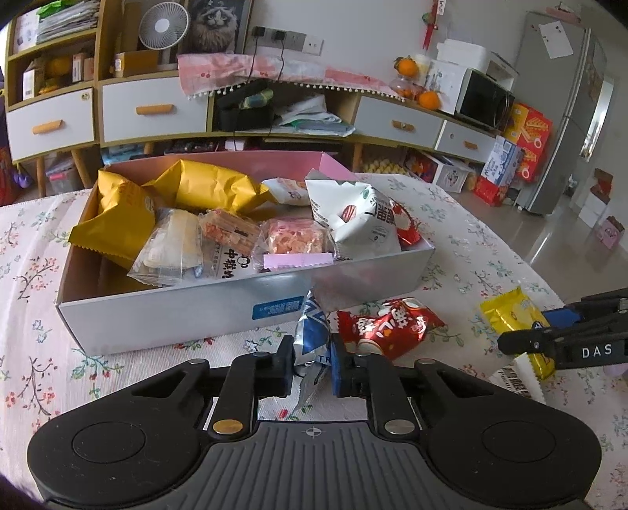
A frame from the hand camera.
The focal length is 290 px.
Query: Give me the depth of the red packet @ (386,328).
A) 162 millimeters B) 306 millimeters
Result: A
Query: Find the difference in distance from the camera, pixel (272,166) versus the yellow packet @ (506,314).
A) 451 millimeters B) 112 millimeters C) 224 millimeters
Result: B
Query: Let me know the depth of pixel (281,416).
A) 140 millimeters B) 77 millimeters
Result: A
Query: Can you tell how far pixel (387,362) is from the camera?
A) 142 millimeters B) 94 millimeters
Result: B
